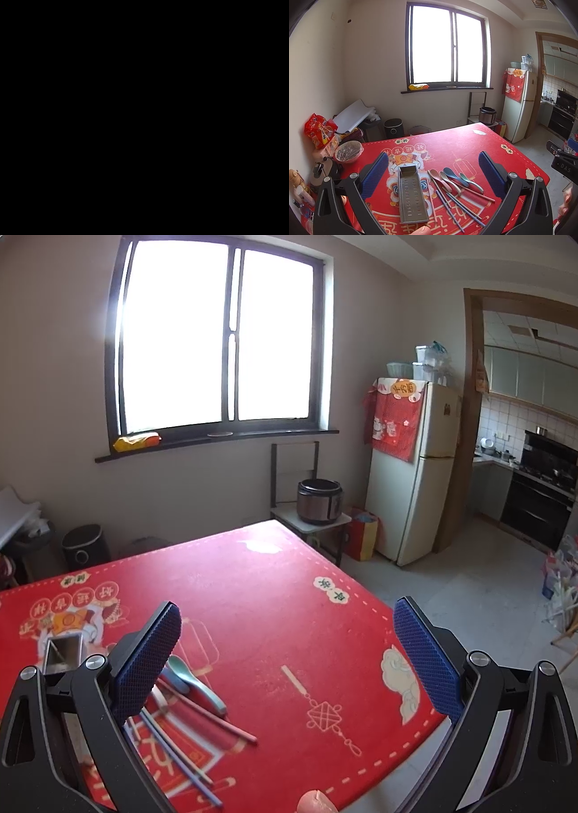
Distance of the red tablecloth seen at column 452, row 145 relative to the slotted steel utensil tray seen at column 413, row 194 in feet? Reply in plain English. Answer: Going straight from the slotted steel utensil tray seen at column 413, row 194 to the red tablecloth seen at column 452, row 145 covers 1.3 feet.
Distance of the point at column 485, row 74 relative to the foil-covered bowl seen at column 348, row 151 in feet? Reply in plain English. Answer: Going straight from the foil-covered bowl seen at column 348, row 151 to the point at column 485, row 74 covers 7.1 feet.
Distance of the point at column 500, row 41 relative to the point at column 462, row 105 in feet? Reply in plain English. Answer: Going straight from the point at column 462, row 105 to the point at column 500, row 41 covers 5.0 feet.
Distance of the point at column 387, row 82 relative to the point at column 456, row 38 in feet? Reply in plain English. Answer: Going straight from the point at column 456, row 38 to the point at column 387, row 82 covers 3.9 feet.
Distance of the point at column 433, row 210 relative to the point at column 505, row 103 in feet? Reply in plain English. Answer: Going straight from the point at column 505, row 103 to the point at column 433, row 210 covers 7.0 feet.
